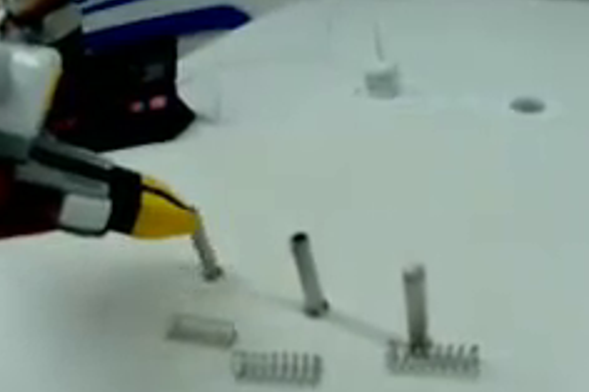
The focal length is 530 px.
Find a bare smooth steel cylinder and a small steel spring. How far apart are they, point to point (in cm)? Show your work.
Bare smooth steel cylinder: at (315, 300), depth: about 32.6 cm
Small steel spring: at (293, 368), depth: about 30.2 cm
Offset across the image: about 4.1 cm
Depth offset = 32.6 - 30.2 = 2.4 cm
Total distance = sqrt(offset across the image^2 + depth offset^2) = sqrt(4.1^2 + 2.4^2) = 4.8 cm
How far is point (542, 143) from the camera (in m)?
0.415
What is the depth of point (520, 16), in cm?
74.3
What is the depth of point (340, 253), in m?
0.375
